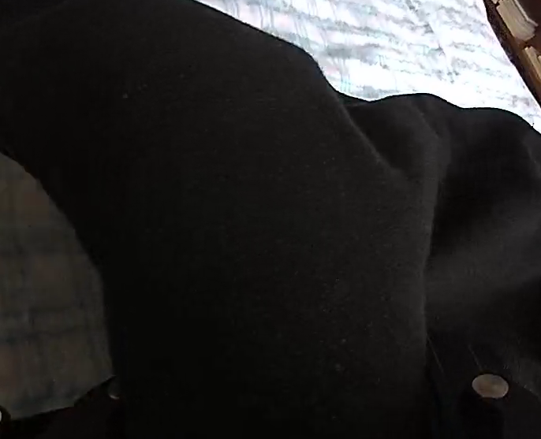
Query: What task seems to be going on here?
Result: A dark garment seems to be being handled or arranged on a patterned cover.
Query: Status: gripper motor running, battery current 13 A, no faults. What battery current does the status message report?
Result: The reported battery current is 13 A.
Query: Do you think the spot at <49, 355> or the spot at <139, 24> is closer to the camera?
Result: spot at <139, 24>
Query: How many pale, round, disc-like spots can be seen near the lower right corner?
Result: Just one
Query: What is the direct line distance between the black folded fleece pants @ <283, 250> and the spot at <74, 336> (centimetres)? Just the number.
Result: 13.5
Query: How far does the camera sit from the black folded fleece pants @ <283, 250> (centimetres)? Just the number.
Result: 8.5
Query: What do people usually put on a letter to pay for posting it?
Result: A postage stamp
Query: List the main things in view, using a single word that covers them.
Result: Fabrics
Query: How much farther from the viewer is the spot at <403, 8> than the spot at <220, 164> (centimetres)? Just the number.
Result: 42.9
